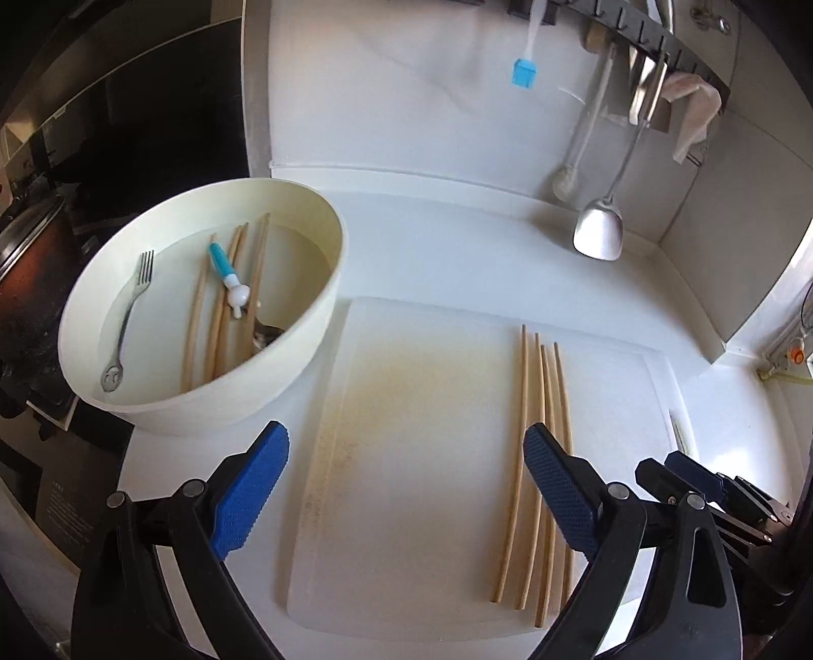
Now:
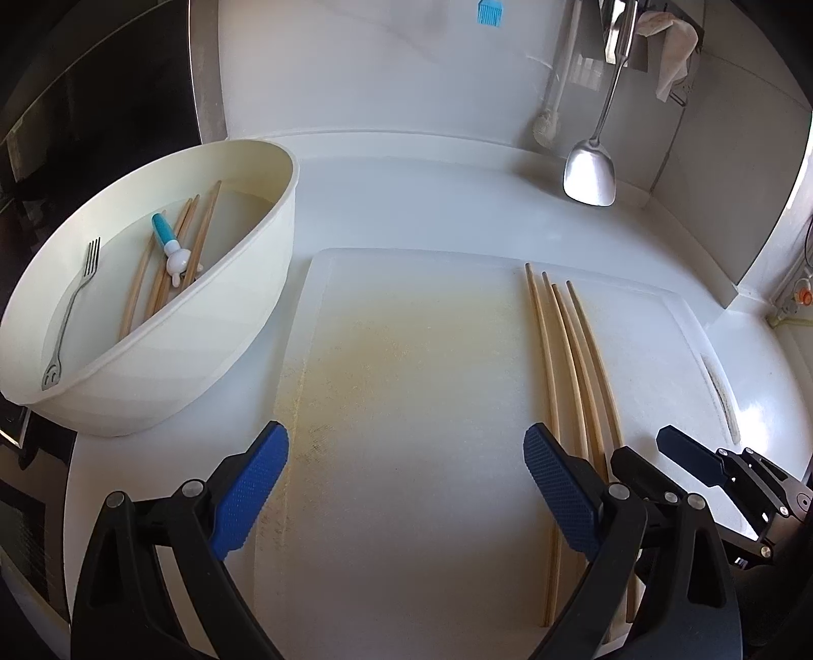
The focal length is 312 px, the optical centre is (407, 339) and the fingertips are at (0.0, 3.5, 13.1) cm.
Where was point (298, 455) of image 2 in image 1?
[335, 464]
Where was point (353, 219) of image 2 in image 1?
[385, 266]
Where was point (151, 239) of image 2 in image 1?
[205, 263]
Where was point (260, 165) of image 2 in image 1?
[308, 210]
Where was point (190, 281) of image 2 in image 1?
[253, 318]
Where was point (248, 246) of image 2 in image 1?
[314, 313]
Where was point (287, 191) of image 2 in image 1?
[340, 262]
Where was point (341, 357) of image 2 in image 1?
[371, 391]
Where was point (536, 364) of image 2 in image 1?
[515, 412]
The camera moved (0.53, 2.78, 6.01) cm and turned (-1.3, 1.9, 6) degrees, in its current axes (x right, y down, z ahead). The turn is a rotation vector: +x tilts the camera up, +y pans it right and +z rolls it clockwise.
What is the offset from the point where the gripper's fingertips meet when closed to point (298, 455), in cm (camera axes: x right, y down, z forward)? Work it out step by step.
Same point in image 1: (335, 464)
Lens distortion: too large to triangulate
Depth by eye ≈ 13.3 cm
Right of the camera ≈ -5.1 cm
Down from the camera ≈ 5.5 cm
From the fingertips = (right, down, depth) - fingertips = (-5.1, 5.5, 13.3) - (0.0, 3.5, 13.1) = (-5.1, 2.0, 0.2) cm
Between the fingers? no
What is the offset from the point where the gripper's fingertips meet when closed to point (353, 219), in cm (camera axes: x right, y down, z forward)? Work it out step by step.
Same point in image 1: (385, 266)
Lens distortion: too large to triangulate
Depth by eye ≈ 26.7 cm
Right of the camera ≈ -4.9 cm
Down from the camera ≈ -11.0 cm
From the fingertips = (right, down, depth) - fingertips = (-4.9, -11.0, 26.7) - (0.0, 3.5, 13.1) = (-4.9, -14.5, 13.6) cm
Between the fingers? no
